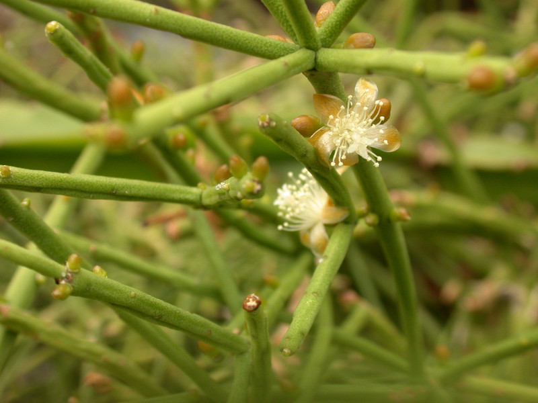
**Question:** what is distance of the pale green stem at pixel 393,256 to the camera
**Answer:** 13.7 cm

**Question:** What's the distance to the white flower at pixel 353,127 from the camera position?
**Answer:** 12.0 cm

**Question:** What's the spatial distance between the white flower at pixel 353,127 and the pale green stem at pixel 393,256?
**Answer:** 2.9 cm

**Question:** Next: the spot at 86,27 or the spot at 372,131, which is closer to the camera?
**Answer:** the spot at 372,131

